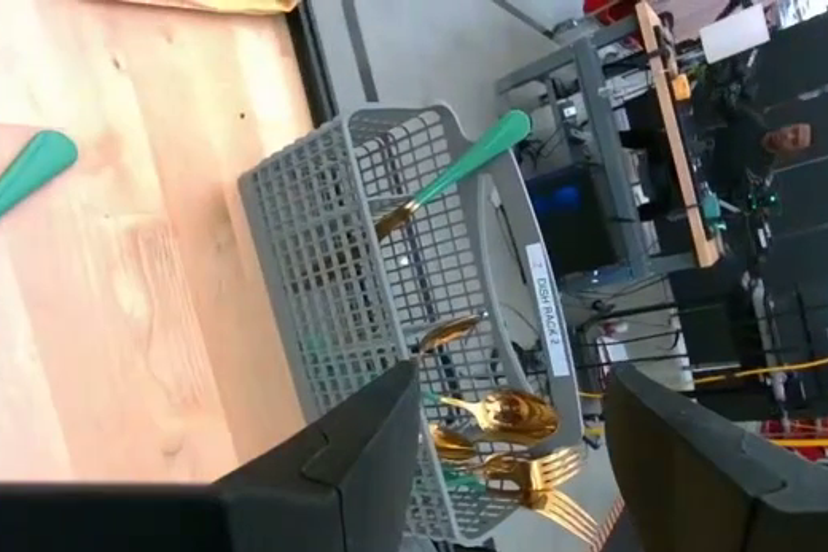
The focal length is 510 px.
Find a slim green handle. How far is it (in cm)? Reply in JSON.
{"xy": [48, 156], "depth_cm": 31.1}
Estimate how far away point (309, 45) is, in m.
0.490
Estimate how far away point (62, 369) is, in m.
0.300
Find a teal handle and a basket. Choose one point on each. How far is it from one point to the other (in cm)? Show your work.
Teal handle: pixel (511, 128), depth ≈ 36.0 cm
Basket: pixel (362, 293), depth ≈ 36.3 cm
Gap across the image ≈ 15.7 cm
Depth gap = 36.3 - 36.0 = 0.3 cm
Total distance = √(gap across the image² + depth gap²) = √(15.7² + 0.3²) = 15.7 cm
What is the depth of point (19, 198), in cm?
29.7
